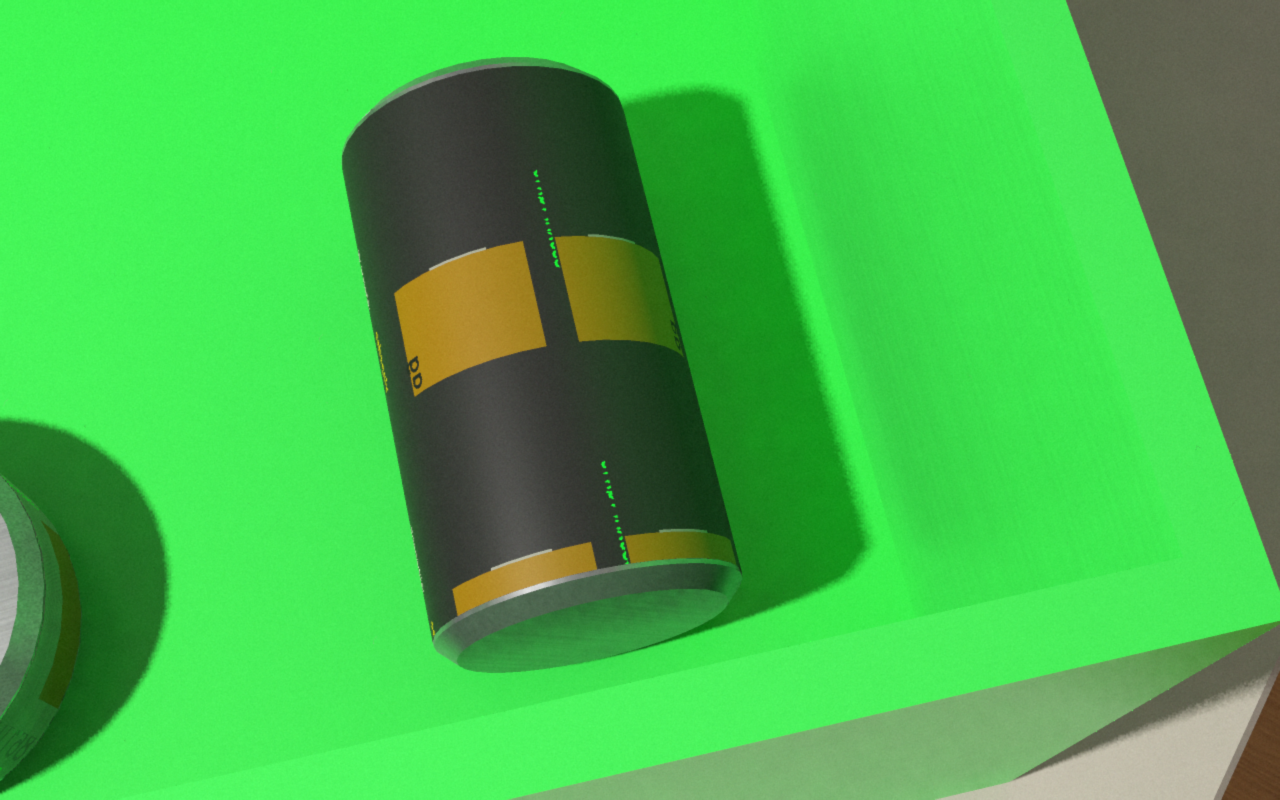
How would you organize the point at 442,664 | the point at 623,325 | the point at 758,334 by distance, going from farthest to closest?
the point at 758,334 > the point at 442,664 > the point at 623,325

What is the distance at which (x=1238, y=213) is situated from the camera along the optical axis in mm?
430

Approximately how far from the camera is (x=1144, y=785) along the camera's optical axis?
0.38 m

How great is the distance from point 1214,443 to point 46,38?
32.7 cm

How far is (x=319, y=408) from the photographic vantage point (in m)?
0.41

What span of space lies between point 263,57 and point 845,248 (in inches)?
6.42

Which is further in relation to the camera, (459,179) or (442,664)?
(442,664)

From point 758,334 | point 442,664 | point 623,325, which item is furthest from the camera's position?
point 758,334

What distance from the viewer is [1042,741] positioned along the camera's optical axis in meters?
0.31

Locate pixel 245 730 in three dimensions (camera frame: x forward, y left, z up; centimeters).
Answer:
(38.1, 8.8, -7.4)

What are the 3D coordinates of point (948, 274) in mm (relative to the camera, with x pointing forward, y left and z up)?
(305, -55, 22)

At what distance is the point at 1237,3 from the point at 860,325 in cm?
15.5

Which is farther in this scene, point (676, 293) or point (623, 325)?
point (676, 293)

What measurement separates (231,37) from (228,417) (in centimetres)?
10.4

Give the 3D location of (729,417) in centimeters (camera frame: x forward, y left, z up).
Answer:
(40.7, -2.1, -0.4)

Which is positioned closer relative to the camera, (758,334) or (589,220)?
(589,220)

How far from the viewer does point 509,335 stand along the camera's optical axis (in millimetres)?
343

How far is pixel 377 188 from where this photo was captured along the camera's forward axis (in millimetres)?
366

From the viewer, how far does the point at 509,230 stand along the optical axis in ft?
1.15

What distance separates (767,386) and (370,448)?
0.314 feet

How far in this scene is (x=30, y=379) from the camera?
0.41m

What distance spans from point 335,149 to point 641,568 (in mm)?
159

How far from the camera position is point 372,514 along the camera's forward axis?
0.40 metres
